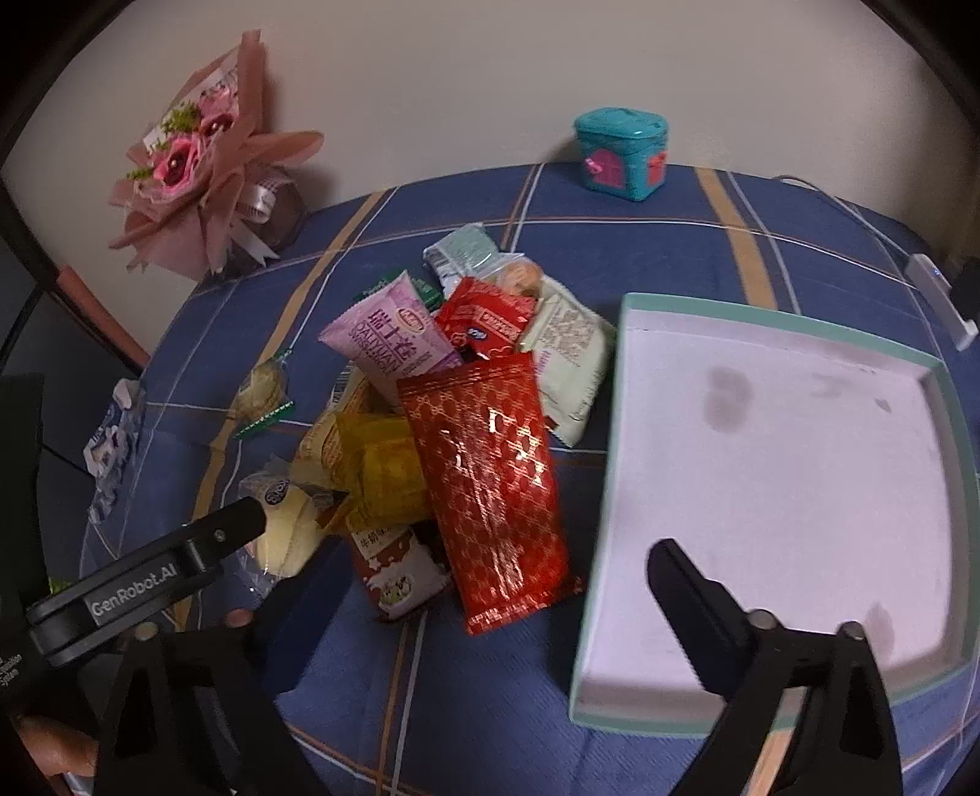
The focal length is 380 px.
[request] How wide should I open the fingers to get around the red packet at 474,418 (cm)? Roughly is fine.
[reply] about 5 cm
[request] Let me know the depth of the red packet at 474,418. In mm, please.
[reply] about 153 mm
